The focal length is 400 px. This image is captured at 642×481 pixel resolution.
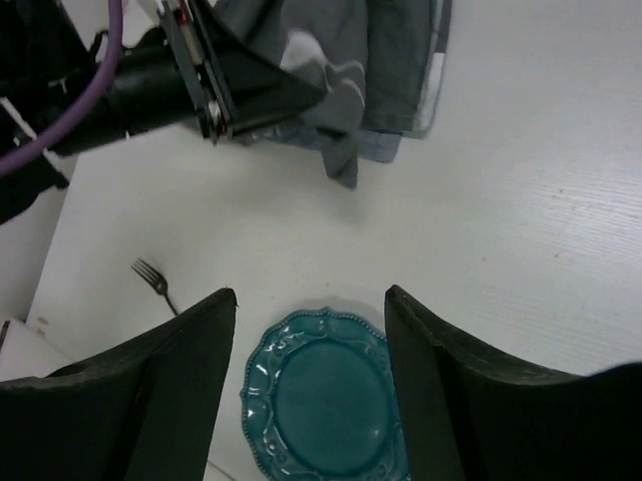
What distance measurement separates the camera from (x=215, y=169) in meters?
0.532

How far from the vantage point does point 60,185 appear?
263 mm

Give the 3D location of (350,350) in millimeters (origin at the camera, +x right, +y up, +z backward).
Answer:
(29, -110, -410)

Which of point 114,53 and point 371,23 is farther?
point 371,23

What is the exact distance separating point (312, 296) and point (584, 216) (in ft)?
0.889

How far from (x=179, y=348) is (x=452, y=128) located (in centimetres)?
37.3

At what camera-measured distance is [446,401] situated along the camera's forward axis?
0.252 feet

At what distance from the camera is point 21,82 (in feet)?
0.745

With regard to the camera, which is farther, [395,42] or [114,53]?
[395,42]

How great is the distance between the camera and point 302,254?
454 millimetres

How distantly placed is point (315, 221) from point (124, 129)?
0.225m

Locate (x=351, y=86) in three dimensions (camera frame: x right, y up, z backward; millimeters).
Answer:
(25, 138, -347)

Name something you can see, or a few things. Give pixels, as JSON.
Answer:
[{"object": "placemat", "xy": [371, 60]}]

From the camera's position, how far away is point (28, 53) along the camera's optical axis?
21.7cm

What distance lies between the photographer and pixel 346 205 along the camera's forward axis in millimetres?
439

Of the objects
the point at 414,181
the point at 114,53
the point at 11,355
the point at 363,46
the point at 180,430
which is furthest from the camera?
the point at 11,355

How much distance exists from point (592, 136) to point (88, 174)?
70.3 cm

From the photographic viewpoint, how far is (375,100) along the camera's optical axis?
42.5 cm
